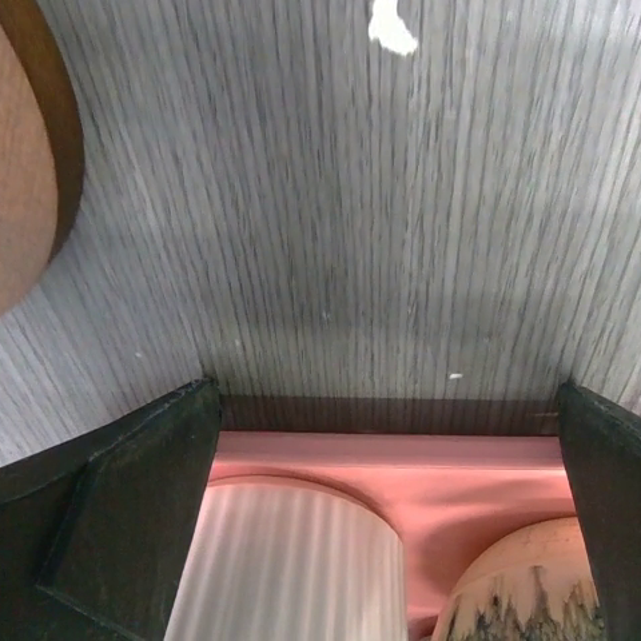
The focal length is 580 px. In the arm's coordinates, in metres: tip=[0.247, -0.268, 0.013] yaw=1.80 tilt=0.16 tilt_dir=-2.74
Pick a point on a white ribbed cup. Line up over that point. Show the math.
White ribbed cup: at (291, 577)
Spot straight below the gripper: (386, 392)
Gap right in the image: about -0.021 m
Gap up in the image: about -0.024 m
Image right, in the arm's axes = (cos(yaw), sin(yaw)) = (cos(1.80), sin(1.80)) = (-0.227, 0.974)
Image up, in the arm's axes = (-sin(yaw), cos(yaw)) = (-0.974, -0.227)
Move = gap right * image right + gap up * image up = -0.021 * (-0.227, 0.974) + (-0.024) * (-0.974, -0.227) = (0.028, -0.015) m
New position = tip + move = (0.247, -0.268) + (0.028, -0.015) = (0.275, -0.283) m
Length of the move = sqrt(0.028^2 + (-0.015)^2) = 0.032 m
Lined up already (within 0.02 m)? 0.032 >= 0.02, so no
